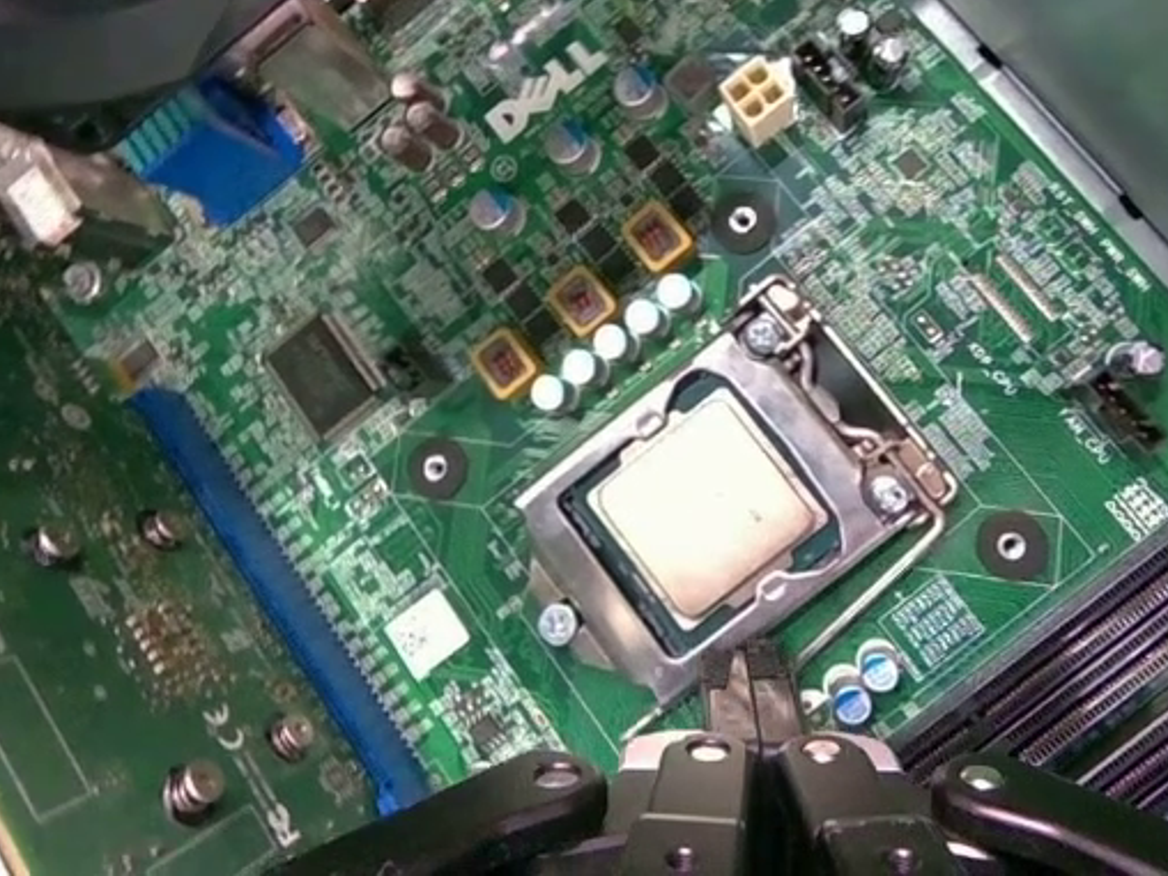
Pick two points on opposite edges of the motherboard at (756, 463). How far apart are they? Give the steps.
True size: about 15.8 cm
Opposite edges: (375, 788), (1074, 194)
Size in pixels = sqrt((1074 - 375)^2 + (788 - 194)^2) = 917 px
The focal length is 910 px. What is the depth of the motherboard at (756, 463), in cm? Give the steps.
Distance = focal length * true size / size in pixels = 910 * 15.8 / 917 = 15.7 cm
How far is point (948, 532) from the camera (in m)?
0.155
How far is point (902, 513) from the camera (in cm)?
15.3
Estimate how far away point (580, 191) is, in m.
0.172
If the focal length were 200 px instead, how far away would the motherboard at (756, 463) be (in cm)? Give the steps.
Distance = focal length * true size / size in pixels = 200 * 15.8 / 917 = 3.4 cm
